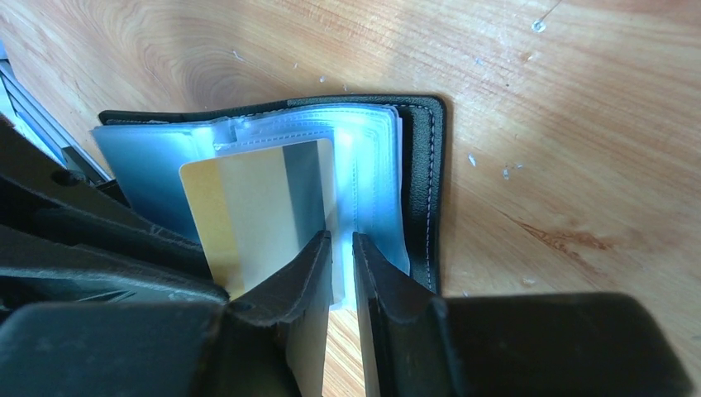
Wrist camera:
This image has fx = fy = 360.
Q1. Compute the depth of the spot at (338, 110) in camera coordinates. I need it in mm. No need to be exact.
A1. 126 millimetres.

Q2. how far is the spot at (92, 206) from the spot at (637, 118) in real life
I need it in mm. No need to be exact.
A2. 178 millimetres.

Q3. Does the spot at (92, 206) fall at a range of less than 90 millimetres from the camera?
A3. No.

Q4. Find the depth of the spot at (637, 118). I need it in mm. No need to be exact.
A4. 82 millimetres.

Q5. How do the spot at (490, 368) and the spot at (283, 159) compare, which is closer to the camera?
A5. The spot at (490, 368).

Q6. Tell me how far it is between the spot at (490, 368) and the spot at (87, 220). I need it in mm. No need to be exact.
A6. 153 millimetres.

